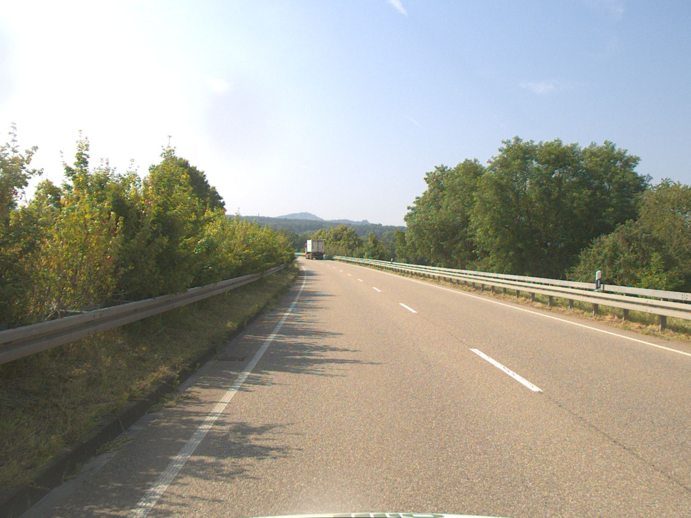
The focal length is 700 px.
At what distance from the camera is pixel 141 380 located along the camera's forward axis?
7473 mm

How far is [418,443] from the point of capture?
5911 millimetres

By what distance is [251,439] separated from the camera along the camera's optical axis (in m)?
6.01

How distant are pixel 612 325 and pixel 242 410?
12.7 m

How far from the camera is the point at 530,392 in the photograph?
27.3 ft

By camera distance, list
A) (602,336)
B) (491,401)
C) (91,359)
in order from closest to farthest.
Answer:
1. (491,401)
2. (91,359)
3. (602,336)

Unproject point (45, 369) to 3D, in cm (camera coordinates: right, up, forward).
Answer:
(-304, -107, 712)

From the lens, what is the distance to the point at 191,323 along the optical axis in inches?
514

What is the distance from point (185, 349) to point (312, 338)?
3901 mm

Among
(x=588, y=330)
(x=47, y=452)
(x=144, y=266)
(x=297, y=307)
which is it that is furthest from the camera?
(x=297, y=307)

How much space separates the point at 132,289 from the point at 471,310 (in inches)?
510

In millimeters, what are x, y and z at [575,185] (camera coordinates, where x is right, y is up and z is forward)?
(23774, 7231, 71836)

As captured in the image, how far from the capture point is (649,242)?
183 ft

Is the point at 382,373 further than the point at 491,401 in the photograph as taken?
Yes

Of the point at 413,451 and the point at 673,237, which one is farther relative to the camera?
the point at 673,237

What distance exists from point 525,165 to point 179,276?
237 feet

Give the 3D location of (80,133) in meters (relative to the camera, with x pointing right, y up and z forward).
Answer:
(-3.90, 1.77, 10.31)

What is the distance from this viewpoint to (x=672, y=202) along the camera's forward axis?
6356 centimetres

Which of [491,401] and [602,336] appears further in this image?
[602,336]

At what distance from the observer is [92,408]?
20.1 ft

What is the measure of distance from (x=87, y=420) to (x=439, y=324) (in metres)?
11.8

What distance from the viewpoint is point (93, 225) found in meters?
9.03

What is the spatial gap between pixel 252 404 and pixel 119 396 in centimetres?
143
